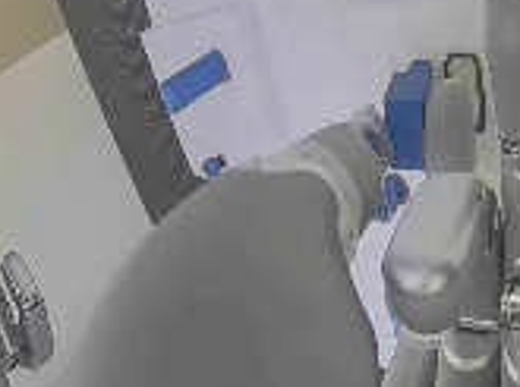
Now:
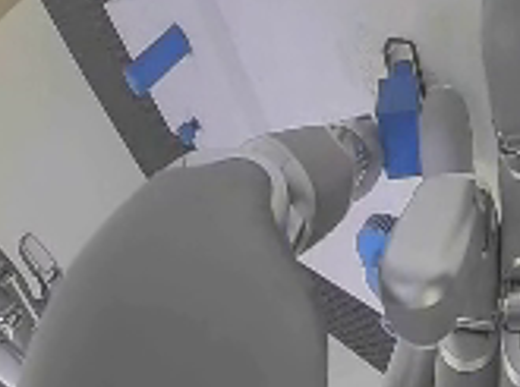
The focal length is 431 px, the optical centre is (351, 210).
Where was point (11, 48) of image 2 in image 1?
[33, 86]
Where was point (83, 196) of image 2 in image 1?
[88, 246]
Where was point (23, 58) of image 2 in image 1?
[44, 98]
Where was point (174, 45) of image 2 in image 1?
[211, 70]
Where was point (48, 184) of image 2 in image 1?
[55, 227]
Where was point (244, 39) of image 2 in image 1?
[287, 67]
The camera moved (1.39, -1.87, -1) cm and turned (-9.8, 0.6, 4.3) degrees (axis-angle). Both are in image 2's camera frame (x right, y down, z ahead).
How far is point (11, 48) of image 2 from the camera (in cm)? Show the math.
Same point in image 1: (33, 86)
Lens distortion: too large to triangulate
Depth by eye ~ 102.1 cm
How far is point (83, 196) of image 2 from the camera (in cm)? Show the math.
Same point in image 1: (88, 246)
Lens distortion: too large to triangulate
Depth by eye ~ 133.9 cm
